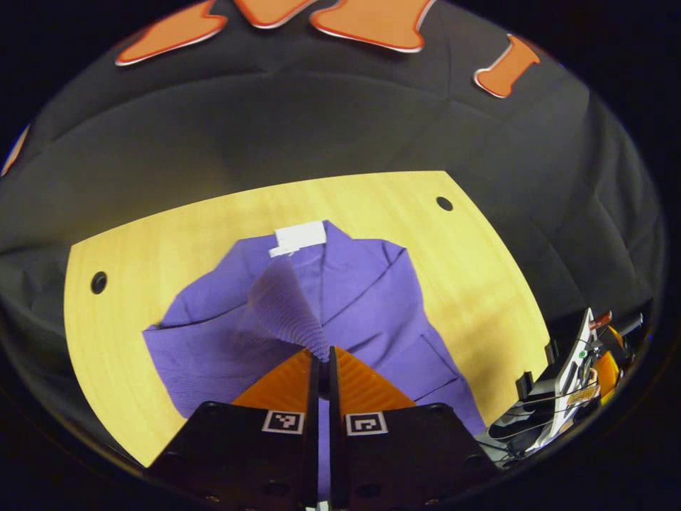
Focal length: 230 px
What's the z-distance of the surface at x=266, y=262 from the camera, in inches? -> Approx. 15.5 inches
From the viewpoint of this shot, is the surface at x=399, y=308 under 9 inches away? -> No
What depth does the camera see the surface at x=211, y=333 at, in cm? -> Approx. 30.1 centimeters
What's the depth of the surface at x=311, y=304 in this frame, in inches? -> Approx. 14.6 inches
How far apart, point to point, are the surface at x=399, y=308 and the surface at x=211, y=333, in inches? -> Approx. 12.8 inches
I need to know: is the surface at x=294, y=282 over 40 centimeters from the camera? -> No
